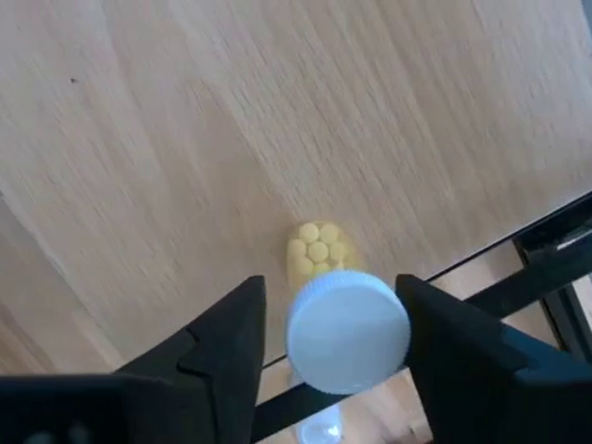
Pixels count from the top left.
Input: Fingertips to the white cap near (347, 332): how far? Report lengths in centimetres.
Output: 2.6
